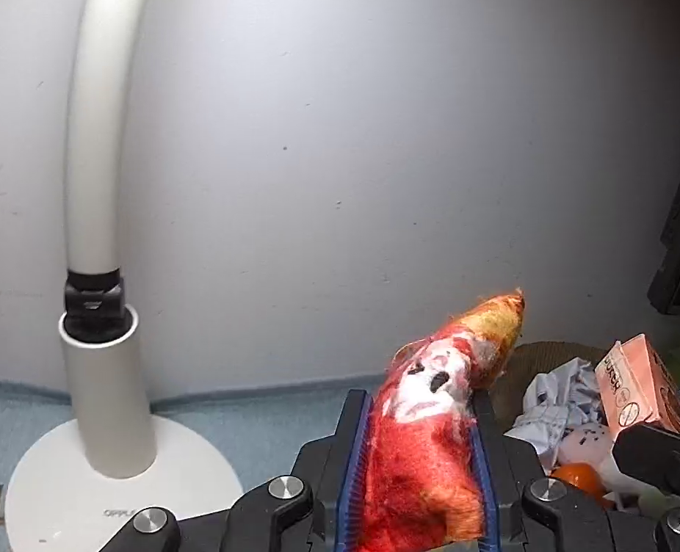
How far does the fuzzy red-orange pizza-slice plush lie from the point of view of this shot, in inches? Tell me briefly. About 3.5 inches from the camera.
